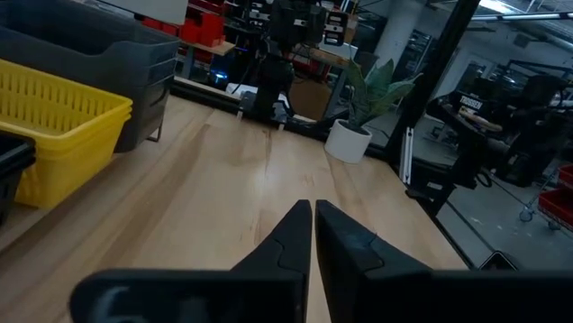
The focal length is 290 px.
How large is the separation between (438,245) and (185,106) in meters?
0.586

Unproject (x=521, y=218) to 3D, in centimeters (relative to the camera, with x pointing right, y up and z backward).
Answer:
(275.0, -67.1, -335.0)

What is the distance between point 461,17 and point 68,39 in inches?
29.91

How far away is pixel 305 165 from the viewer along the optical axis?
59.5 centimetres

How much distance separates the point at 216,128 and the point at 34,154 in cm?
42.4

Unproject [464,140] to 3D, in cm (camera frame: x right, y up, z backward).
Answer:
(53.3, 6.3, -86.3)

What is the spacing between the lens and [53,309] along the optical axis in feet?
0.688

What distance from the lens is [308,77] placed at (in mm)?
2469

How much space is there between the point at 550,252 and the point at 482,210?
26.37 inches

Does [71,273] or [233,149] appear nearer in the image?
[71,273]

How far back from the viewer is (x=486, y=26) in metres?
4.382

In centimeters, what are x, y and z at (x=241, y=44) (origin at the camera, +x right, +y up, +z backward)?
(-44.3, 113.6, -284.7)

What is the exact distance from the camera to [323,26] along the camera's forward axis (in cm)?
51.9

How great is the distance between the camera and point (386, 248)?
68mm

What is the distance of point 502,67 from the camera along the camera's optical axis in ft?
14.500

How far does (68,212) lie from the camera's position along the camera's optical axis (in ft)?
0.950

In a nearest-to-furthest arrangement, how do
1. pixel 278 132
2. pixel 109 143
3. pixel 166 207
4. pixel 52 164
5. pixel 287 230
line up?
pixel 287 230
pixel 52 164
pixel 109 143
pixel 166 207
pixel 278 132

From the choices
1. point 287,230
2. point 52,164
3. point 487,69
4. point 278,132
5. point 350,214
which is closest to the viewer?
point 287,230

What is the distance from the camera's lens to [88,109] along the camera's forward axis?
0.968 ft

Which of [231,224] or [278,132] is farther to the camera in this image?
[278,132]

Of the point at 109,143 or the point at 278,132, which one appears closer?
the point at 109,143

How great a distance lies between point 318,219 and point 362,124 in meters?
0.636

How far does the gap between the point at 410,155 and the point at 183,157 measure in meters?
0.562
